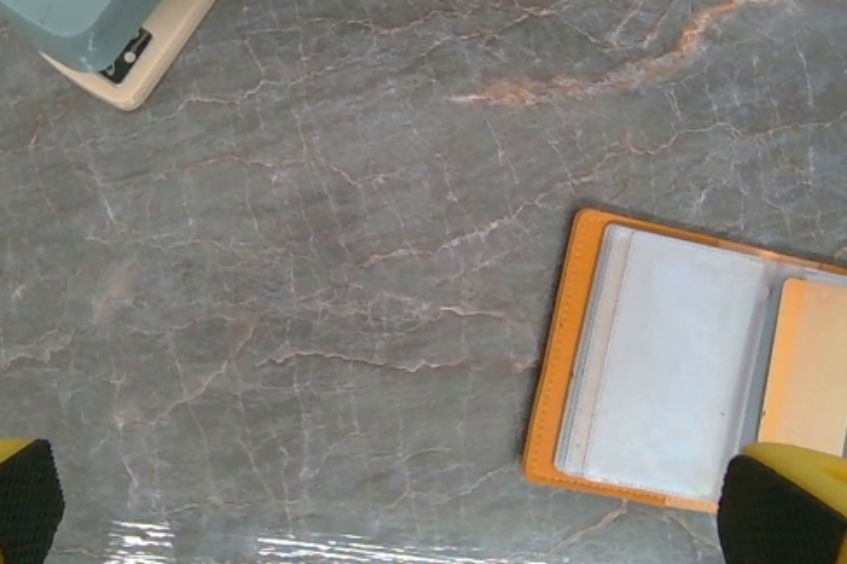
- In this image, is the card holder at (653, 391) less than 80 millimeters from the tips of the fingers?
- no
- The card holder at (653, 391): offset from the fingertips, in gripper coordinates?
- right: 99 millimeters; down: 96 millimeters; forward: 133 millimeters
